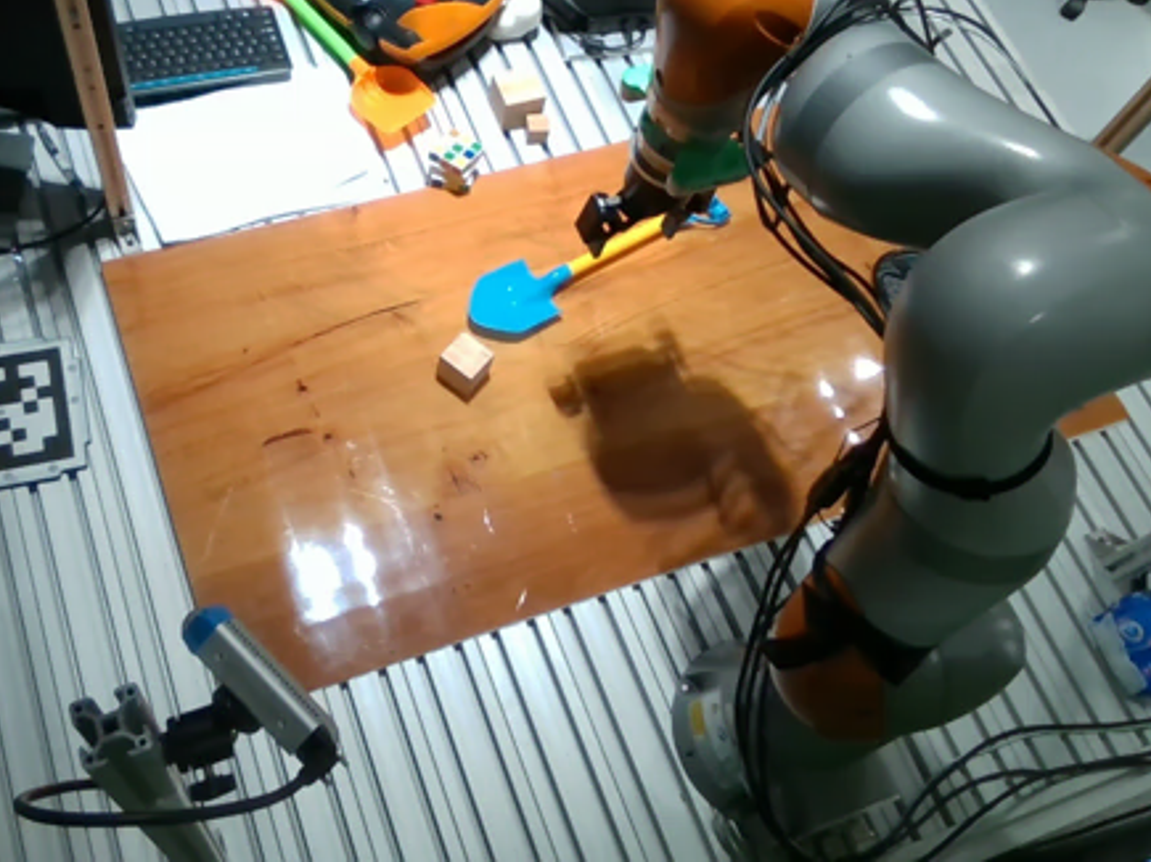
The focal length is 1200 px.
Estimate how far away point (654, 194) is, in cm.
120.1
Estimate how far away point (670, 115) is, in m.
1.09
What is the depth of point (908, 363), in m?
0.74
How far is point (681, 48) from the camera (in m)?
1.00
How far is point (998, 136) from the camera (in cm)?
80.0
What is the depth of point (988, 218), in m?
0.74
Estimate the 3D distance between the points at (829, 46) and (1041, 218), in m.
0.23
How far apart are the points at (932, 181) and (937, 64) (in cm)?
9.1
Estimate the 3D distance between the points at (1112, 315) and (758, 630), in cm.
42.5
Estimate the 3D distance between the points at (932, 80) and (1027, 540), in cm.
32.3
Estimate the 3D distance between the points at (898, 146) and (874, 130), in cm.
2.0
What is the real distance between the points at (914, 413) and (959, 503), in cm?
9.0
